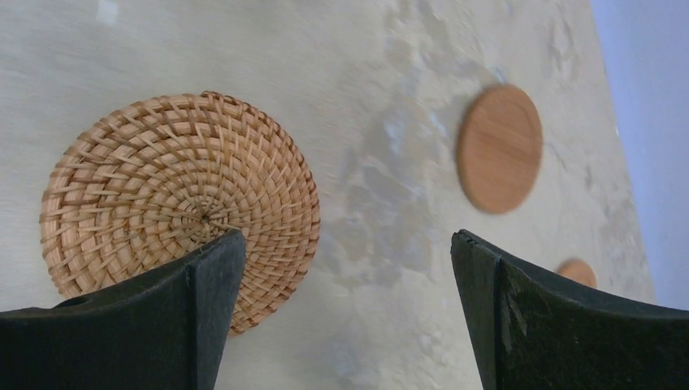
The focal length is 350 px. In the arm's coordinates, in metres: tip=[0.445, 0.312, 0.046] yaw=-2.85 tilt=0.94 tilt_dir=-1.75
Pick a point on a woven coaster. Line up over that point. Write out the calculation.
Woven coaster: pixel (185, 170)
Where the gripper would land: (318, 227)
Gap right in the picture ≈ -0.059 m
Gap up in the picture ≈ 0.029 m
Picture right, in the arm's axes = (cos(yaw), sin(yaw)) = (cos(-2.85), sin(-2.85)) = (-0.958, -0.287)
Picture up, in the arm's axes = (-sin(yaw), cos(yaw)) = (0.287, -0.958)
Move = gap right × picture right + gap up × picture up = -0.059 × (-0.958, -0.287) + 0.029 × (0.287, -0.958) = (0.065, -0.011) m
New position = tip + move = (0.445, 0.312) + (0.065, -0.011) = (0.510, 0.301) m
Distance to move = √(0.065² + (-0.011)²) = 0.066 m
Lined up before the move (within 0.02 m)? 0.066 ≥ 0.02, so no
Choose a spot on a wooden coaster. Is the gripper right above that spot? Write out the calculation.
Wooden coaster: pixel (500, 134)
Where the gripper would land: (318, 227)
Gap right in the picture ≈ 0.142 m
Gap up in the picture ≈ 0.052 m
Picture right, in the arm's axes = (cos(yaw), sin(yaw)) = (cos(-2.85), sin(-2.85)) = (-0.958, -0.287)
Picture up, in the arm's axes = (-sin(yaw), cos(yaw)) = (0.287, -0.958)
Move = gap right × picture right + gap up × picture up = 0.142 × (-0.958, -0.287) + 0.052 × (0.287, -0.958) = (-0.121, -0.091) m
New position = tip + move = (0.445, 0.312) + (-0.121, -0.091) = (0.324, 0.221) m
Distance to move = √((-0.121)² + (-0.091)²) = 0.151 m
Lined up (within 0.02 m)? 0.151 ≥ 0.02, so no
